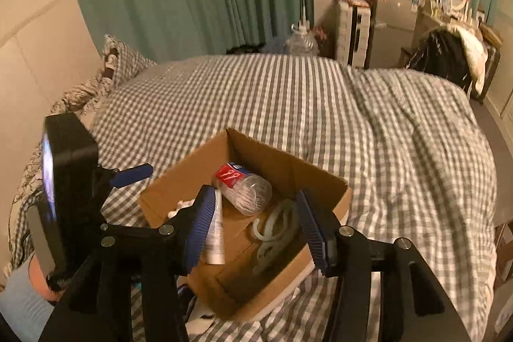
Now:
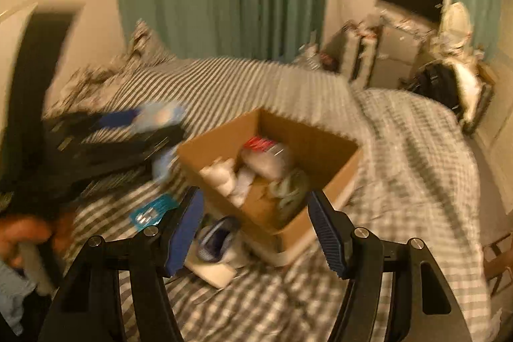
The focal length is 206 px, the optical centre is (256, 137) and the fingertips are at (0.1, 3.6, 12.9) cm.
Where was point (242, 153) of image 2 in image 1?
[215, 183]
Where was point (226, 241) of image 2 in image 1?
[189, 304]
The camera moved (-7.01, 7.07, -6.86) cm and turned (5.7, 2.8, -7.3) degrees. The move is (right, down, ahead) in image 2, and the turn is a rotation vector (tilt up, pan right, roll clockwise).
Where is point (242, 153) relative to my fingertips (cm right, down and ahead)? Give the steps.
In image 1: (215, 183)
Lens distortion: small
Without the rotation = (215, 183) rotated by (-5.7, -2.8, 7.3) degrees = (196, 199)
Shift in x = 196 - 242 = -46 px
Pixels from centre = 196 - 256 = -60 px
Depth = (focal length · move right - pixels from centre · move ahead) / shift = (206 · (-7.01) - (-60) · (-6.86)) / (-46) = (-1444.06 - 411.6) / (-46) = -1855.66 / (-46) = 40.3 cm
Right of the camera = (x - centre x) · depth / focal length = (242 - 256) · 40.3 / 206 = -2.7 cm
Down from the camera = (y - centre y) · depth / focal length = (153 - 137) · 40.3 / 206 = 3.1 cm
From the fingertips = (right, down, depth) - fingertips = (-2.7, 3.1, 40.3) - (0.1, 3.6, 12.9) = (-2.8, -0.5, 27.4) cm
Between the fingers? no
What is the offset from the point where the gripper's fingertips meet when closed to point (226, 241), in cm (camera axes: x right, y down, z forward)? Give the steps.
In image 1: (189, 304)
Lens distortion: too large to triangulate
Depth ≈ 20.3 cm
Right of the camera ≈ -3.3 cm
Down from the camera ≈ 11.4 cm
From the fingertips = (right, down, depth) - fingertips = (-3.3, 11.4, 20.3) - (0.1, 3.6, 12.9) = (-3.4, 7.8, 7.4) cm
Between the fingers? no
